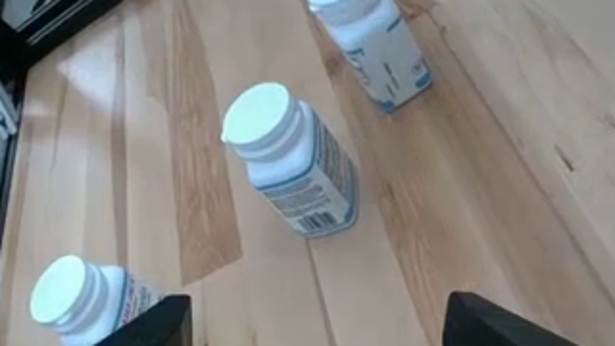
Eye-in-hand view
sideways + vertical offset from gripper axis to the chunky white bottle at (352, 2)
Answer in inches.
right 1.5 inches, up 1.8 inches

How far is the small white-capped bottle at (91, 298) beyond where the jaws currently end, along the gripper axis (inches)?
approximately 7.6 inches

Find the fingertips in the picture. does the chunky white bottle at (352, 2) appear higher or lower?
higher

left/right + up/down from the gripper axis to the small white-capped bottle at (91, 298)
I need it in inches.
left 3.9 inches, down 3.9 inches

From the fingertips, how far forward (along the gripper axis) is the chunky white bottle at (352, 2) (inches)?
approximately 10.0 inches

